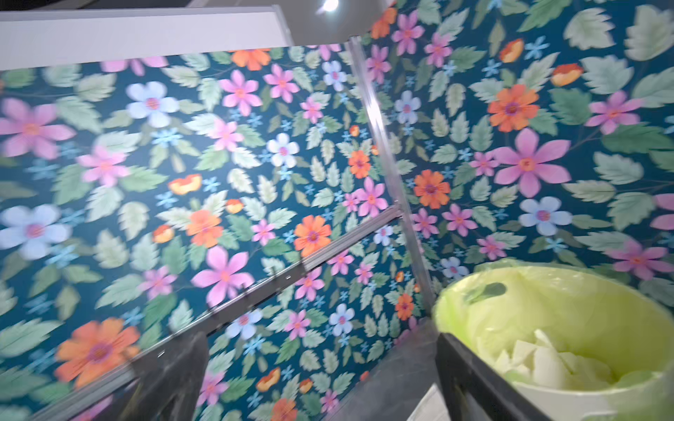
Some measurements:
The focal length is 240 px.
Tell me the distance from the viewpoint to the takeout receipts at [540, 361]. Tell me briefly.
I'd say 41.4 centimeters.

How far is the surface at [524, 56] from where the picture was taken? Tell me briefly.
Maybe 45.7 centimeters.

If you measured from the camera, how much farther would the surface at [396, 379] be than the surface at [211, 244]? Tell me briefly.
The surface at [396, 379] is farther by 12.8 centimeters.

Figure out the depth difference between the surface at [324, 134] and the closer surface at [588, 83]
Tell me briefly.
By about 31.8 centimeters.

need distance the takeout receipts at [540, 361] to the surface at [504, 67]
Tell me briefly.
~53.2 centimeters

